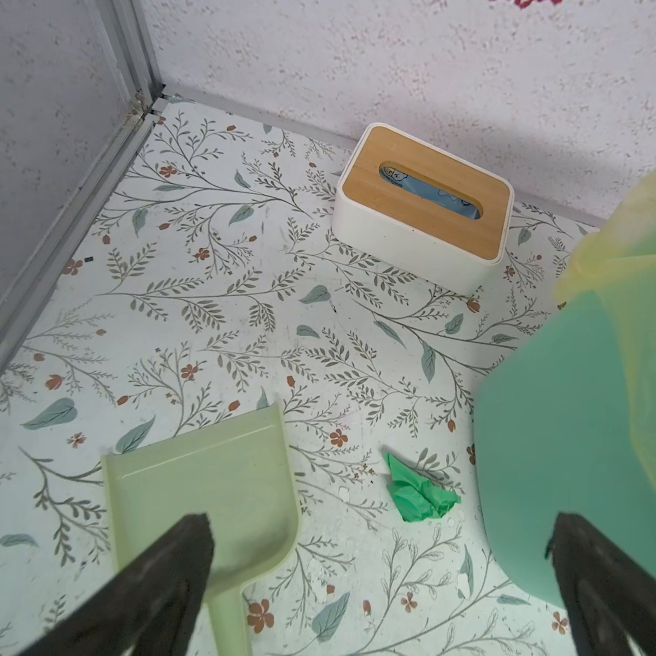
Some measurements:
**Question:** If the dustpan gets towed away from the middle of the image, which side goes last, right or left?
**Answer:** right

**Question:** If something struck the dustpan on its right as seen in the photo, would the dustpan move toward the edge or the middle of the frame?
**Answer:** the edge

